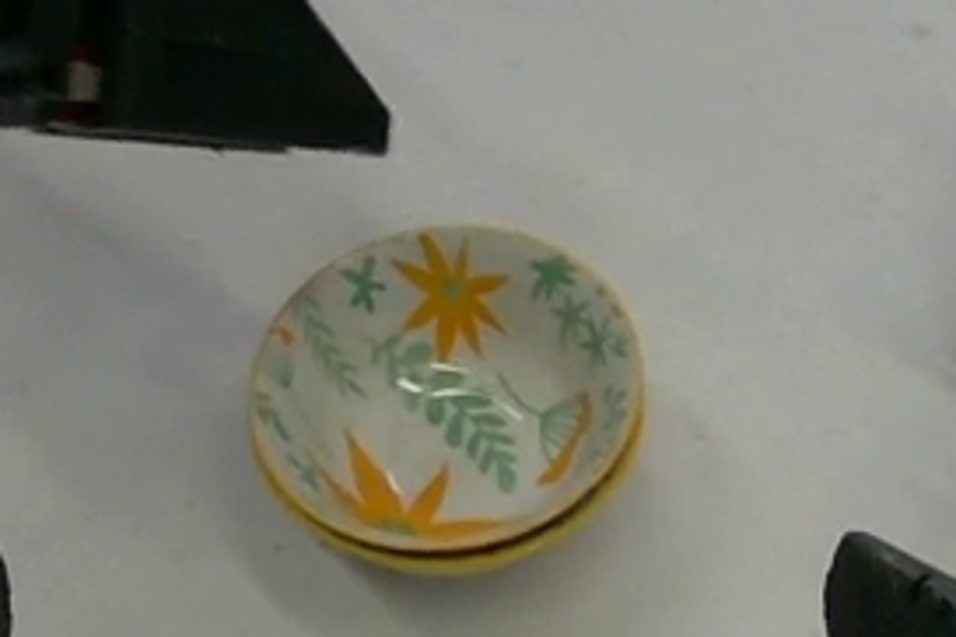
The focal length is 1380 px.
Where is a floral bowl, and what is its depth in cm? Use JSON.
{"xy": [446, 390], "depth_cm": 47.2}
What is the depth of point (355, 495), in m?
0.444
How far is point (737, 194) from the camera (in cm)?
54.8
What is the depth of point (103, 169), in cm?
57.9
